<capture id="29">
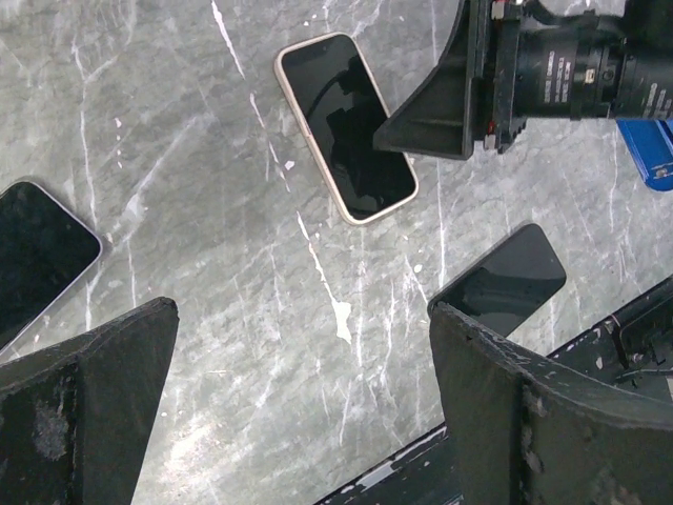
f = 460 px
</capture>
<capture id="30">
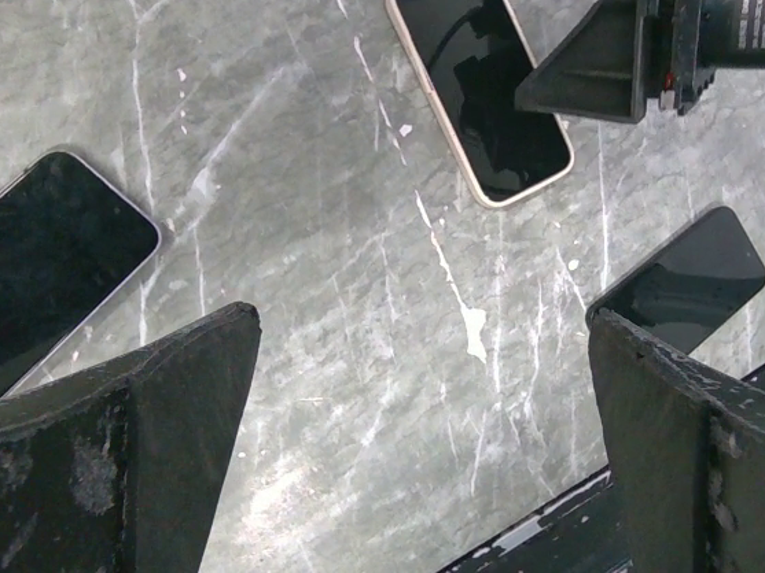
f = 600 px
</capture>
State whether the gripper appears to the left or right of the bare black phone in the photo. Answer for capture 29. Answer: left
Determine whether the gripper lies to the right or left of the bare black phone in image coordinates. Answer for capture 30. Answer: left
